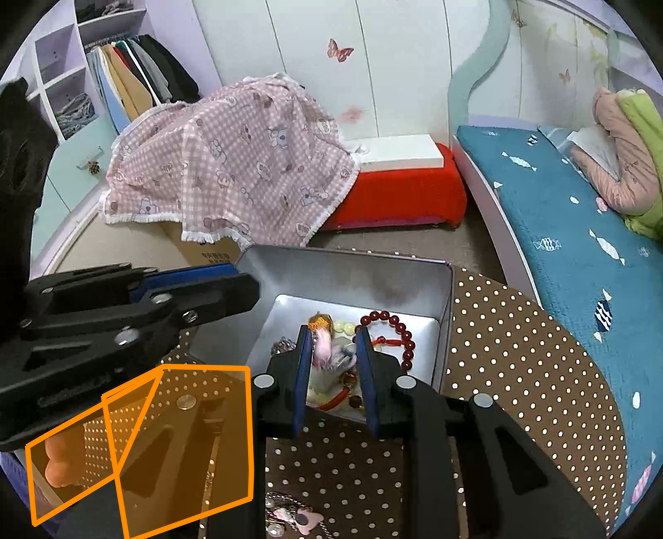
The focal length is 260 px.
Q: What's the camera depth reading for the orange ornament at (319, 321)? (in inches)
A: 7.3
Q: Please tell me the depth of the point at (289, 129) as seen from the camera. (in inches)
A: 34.3
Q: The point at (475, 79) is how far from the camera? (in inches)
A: 32.0
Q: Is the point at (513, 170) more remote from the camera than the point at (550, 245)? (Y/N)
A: Y.
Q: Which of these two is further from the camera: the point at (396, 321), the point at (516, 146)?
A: point at (516, 146)
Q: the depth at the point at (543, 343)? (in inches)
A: 5.7
